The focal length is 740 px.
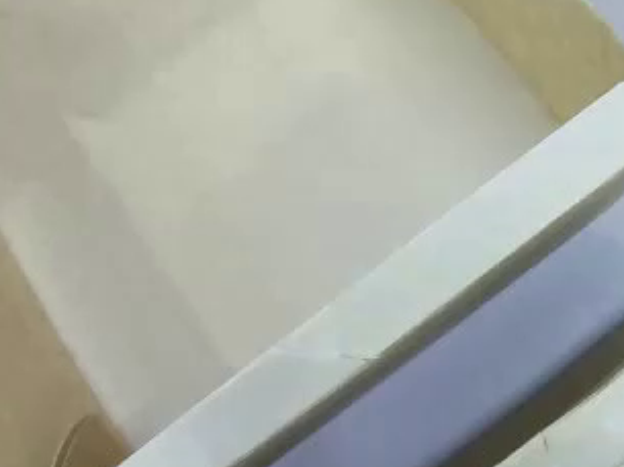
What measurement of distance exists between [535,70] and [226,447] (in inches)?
5.87

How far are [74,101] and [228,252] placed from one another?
0.090 m

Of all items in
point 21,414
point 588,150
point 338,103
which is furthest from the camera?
point 338,103

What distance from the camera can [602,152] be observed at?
146mm

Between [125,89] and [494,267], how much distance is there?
0.176m

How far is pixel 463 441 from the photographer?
22.7 centimetres

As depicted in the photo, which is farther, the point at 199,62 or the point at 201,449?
the point at 199,62

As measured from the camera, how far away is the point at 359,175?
0.249 m

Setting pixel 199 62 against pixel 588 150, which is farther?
pixel 199 62

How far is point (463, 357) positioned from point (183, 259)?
10.2 centimetres

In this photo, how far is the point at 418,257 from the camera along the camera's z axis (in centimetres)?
15.0

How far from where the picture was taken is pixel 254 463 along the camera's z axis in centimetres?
18.2

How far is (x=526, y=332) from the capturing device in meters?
0.229

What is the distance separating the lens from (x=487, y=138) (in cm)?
24.1

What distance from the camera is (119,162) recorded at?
270 millimetres

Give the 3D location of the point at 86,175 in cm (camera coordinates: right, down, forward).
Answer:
(-8.5, -2.3, 27.2)

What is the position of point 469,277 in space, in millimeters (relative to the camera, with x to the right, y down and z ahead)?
(32, 9, 150)

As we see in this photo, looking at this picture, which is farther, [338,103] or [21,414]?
[338,103]

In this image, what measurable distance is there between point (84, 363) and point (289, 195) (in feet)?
0.316

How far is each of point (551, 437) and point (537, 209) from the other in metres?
0.048

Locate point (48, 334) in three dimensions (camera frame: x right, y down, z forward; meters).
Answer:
(-0.097, 0.035, 0.258)

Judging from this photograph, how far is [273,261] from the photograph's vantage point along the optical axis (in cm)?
25.1

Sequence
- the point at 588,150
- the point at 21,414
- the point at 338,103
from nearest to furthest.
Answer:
the point at 588,150
the point at 21,414
the point at 338,103
